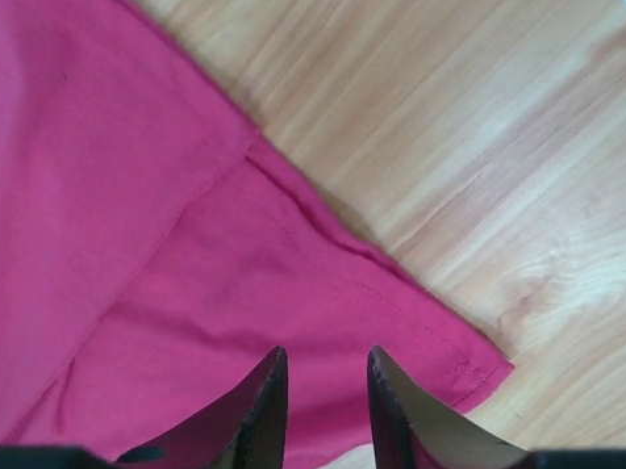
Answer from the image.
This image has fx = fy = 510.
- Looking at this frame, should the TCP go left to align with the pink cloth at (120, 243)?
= Yes.
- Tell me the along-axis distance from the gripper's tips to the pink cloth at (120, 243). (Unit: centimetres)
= 8.8
